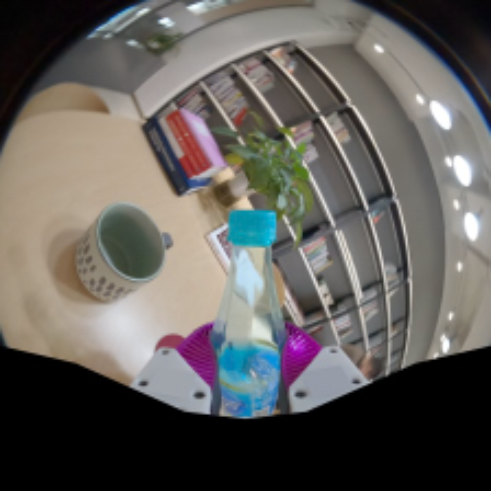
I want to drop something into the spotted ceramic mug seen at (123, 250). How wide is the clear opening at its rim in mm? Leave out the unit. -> 91
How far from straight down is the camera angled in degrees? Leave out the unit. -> 71
